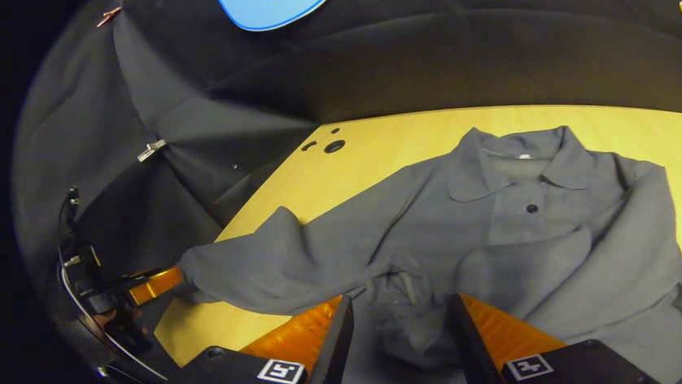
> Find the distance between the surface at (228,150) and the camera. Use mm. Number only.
772
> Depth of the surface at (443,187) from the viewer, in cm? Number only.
35.3
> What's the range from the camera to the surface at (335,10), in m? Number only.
0.371
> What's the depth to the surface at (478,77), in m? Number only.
0.411
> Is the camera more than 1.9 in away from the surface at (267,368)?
yes
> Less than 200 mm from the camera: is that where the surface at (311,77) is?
no
